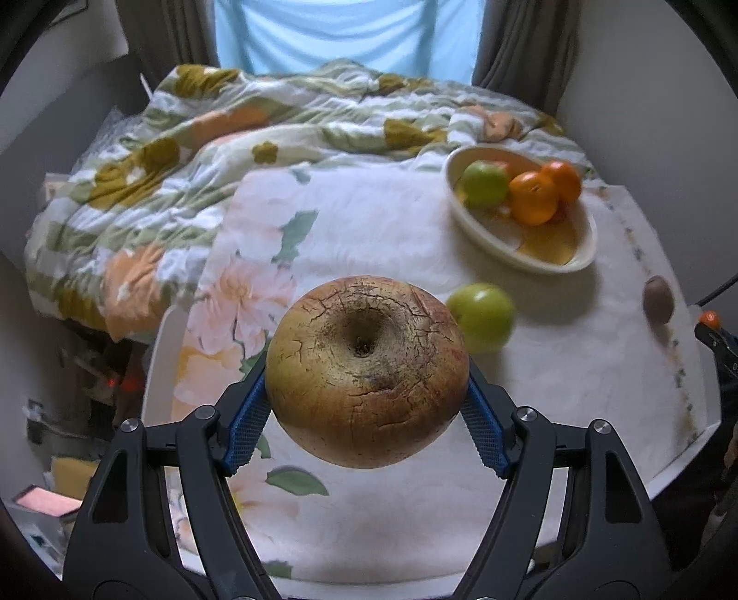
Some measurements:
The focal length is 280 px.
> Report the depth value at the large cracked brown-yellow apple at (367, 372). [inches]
2.9 inches from the camera.
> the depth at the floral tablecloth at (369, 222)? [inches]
10.9 inches.
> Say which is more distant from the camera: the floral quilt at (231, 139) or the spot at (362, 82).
The spot at (362, 82) lies farther out.
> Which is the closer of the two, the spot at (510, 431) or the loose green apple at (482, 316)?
Should be the spot at (510, 431).
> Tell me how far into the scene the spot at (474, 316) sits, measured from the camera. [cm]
Close to 17.5 centimetres.
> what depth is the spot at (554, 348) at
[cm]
Roughly 20.9 centimetres.
